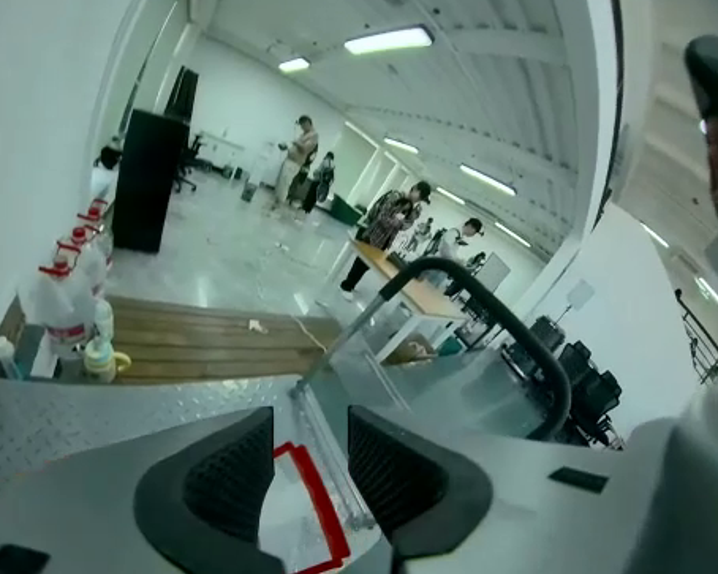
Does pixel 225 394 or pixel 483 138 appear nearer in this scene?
pixel 225 394

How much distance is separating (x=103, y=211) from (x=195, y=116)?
443.1 centimetres

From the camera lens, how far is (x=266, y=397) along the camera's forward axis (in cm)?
71.3

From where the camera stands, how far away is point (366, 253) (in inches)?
82.84

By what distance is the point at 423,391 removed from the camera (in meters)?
1.764

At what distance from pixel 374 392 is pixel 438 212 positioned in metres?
6.760

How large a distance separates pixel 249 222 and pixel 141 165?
2.115m

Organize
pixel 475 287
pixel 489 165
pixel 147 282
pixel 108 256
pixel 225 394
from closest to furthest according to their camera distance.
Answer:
1. pixel 475 287
2. pixel 225 394
3. pixel 108 256
4. pixel 147 282
5. pixel 489 165

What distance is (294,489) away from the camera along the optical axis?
52.3 cm

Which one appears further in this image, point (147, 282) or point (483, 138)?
point (483, 138)

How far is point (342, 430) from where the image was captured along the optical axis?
0.996m

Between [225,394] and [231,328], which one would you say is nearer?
[225,394]

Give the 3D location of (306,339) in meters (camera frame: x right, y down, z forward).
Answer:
(-0.376, 0.380, 1.662)

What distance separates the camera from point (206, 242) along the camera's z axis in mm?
2116

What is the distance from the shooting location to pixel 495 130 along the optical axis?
2882mm

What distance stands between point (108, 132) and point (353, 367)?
10.140 ft

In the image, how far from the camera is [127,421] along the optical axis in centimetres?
36.6

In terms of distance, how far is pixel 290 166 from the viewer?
152.23 inches

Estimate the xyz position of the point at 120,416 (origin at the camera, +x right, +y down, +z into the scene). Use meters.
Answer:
(-0.577, 0.332, 0.361)

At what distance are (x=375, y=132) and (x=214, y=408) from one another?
6.451 meters

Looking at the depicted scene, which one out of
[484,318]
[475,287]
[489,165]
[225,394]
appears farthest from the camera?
[489,165]

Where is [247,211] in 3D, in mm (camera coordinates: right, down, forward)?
(-1815, -1297, 3573)

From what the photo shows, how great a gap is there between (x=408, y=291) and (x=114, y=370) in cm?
181.3
